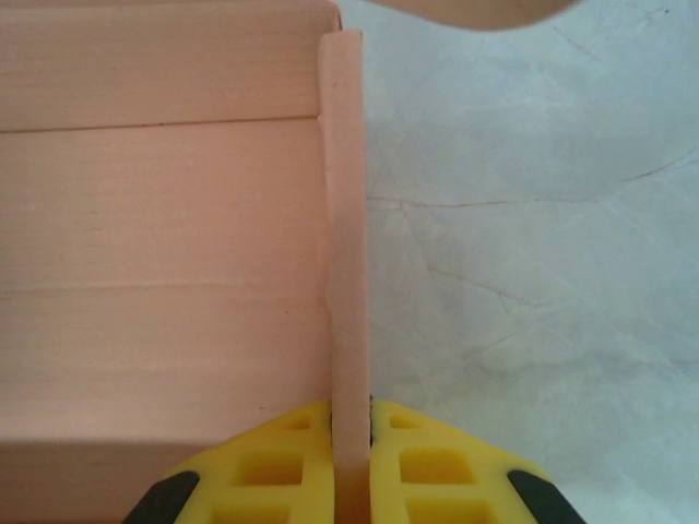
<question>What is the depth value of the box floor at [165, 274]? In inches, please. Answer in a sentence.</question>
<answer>Seen from the camera, the box floor at [165, 274] lies at a depth of 4.3in.</answer>
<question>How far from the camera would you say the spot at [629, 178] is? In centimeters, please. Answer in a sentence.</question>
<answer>Seen from the camera, the spot at [629, 178] lies at a depth of 10.0cm.</answer>
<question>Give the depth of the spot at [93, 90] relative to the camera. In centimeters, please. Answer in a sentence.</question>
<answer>Measured from the camera, the spot at [93, 90] is 9.8cm away.</answer>
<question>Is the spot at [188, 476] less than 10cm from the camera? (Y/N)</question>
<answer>Y.</answer>
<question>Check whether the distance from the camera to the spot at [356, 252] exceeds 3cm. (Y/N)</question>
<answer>Y.</answer>
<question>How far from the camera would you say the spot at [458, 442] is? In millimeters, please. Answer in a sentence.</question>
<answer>The camera is separated from the spot at [458, 442] by 70mm.</answer>
